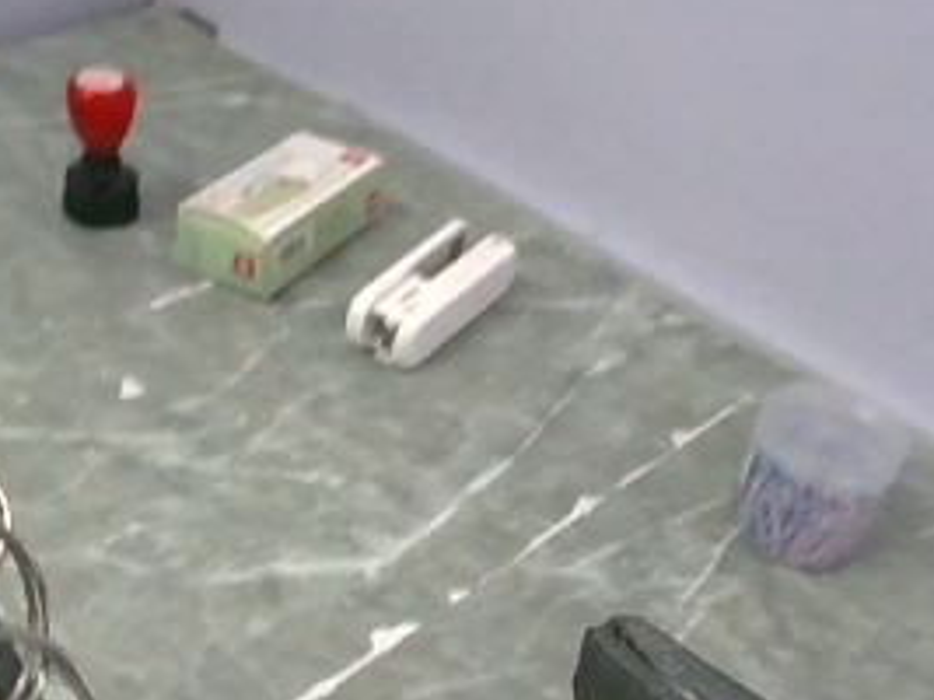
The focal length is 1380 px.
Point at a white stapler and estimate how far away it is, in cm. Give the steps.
Pixel: (456, 274)
Opposite edges: (404, 259), (460, 326)
Size in pixels = √((460 - 404)² + (326 - 259)²) = 87 px
True size ≈ 4.3 cm
Depth = focal length × true size / size in pixels = 1380 × 4.3 / 87 = 68.2 cm
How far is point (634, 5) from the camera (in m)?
0.696
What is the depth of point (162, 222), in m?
0.729
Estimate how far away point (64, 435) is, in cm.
59.4
